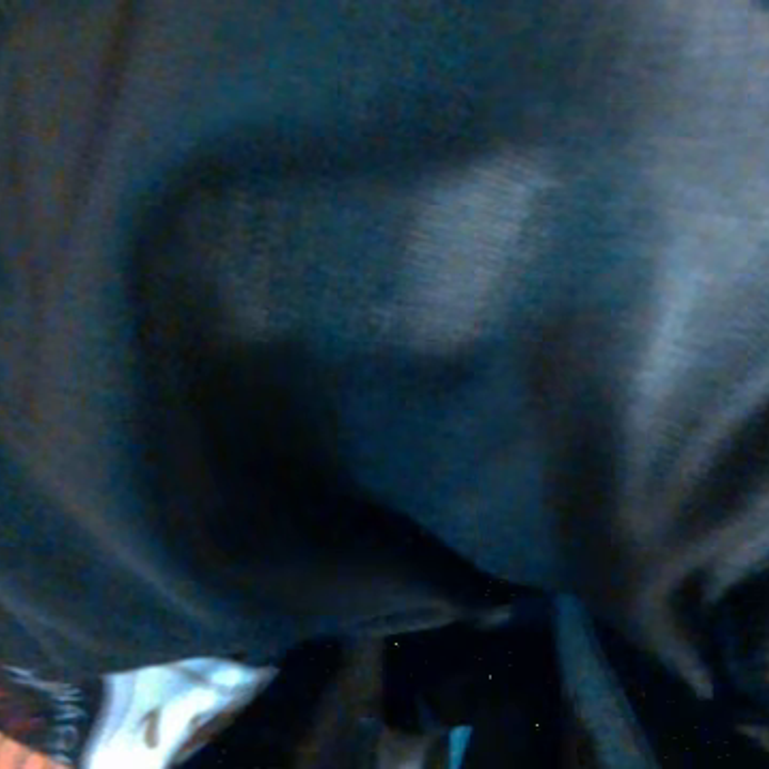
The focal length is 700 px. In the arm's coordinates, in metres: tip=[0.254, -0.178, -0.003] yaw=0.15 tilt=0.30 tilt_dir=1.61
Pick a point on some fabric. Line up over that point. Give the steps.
Fabric: pixel (357, 319)
Going straight down, the gripper lands at: (465, 609)
Offset right in the picture ~ -0.015 m
Offset up in the picture ~ 0.043 m
Picture right, in the arm's axes = (cos(yaw), sin(yaw)) = (cos(0.15), sin(0.15)) = (0.989, 0.149)
Picture up, in the arm's axes = (-sin(yaw), cos(yaw)) = (-0.149, 0.989)
Move = offset right * picture right + offset up * picture up = -0.015 * (0.989, 0.149) + 0.043 * (-0.149, 0.989) = (-0.021, 0.040) m
New position = tip + move = (0.254, -0.178) + (-0.021, 0.040) = (0.233, -0.138) m
Distance to move = sqrt((-0.021)**2 + 0.040**2) = 0.045 m
Lined up already (within 0.02 m)? 0.045 >= 0.02, so no
